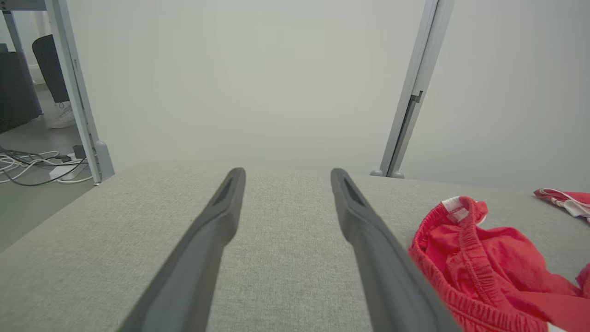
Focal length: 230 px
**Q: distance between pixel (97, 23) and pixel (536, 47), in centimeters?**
120.2 centimeters

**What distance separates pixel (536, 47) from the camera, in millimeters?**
563 millimeters

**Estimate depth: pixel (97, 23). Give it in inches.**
24.0 inches

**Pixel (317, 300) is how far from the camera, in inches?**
8.2 inches

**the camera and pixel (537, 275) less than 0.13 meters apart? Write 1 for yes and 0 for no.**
0

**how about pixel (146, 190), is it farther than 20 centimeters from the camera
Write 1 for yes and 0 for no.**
1

